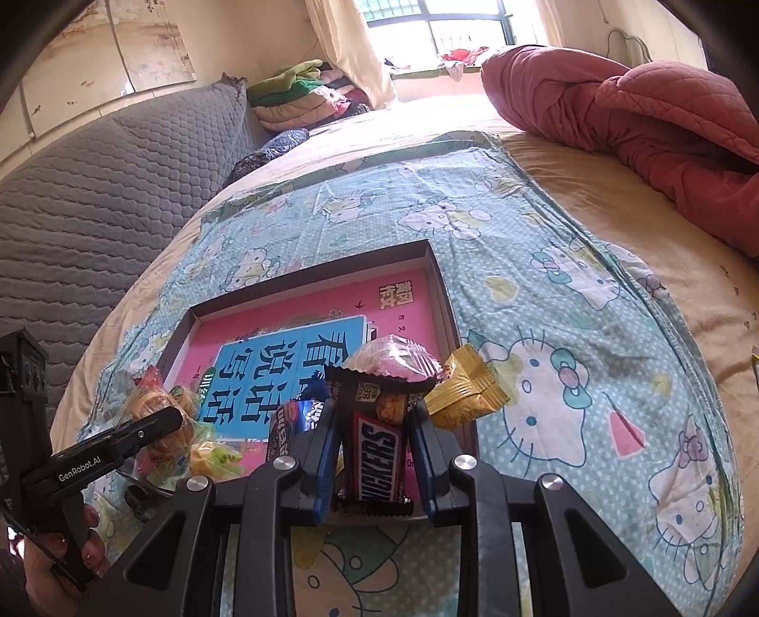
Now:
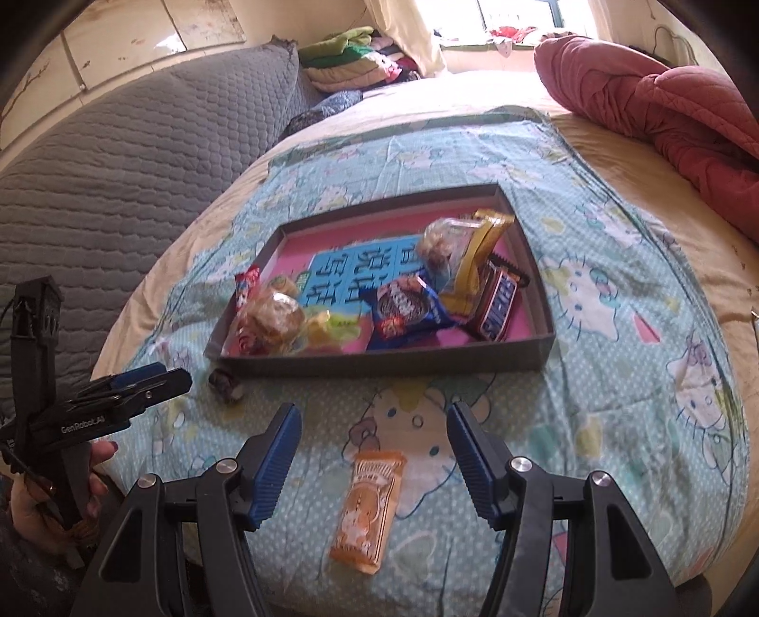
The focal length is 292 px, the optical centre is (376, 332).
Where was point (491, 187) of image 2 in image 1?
[420, 246]
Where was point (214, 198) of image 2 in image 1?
[153, 258]
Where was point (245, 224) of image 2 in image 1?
[170, 296]
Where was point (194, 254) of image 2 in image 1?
[125, 329]
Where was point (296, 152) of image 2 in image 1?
[229, 205]
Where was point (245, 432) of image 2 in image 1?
hidden
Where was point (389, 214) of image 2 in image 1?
[300, 291]
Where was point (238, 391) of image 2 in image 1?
[150, 512]
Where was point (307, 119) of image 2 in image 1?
[250, 164]
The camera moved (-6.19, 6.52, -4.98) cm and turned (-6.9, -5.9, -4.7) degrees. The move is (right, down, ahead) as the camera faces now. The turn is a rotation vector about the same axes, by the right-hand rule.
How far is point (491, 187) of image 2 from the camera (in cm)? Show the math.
Match in image 1: (420, 246)
Lens distortion: too large to triangulate
Depth ≈ 29.7 cm
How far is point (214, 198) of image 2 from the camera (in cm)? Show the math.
Match in image 1: (153, 258)
Lens distortion: too large to triangulate
Depth ≈ 74.0 cm
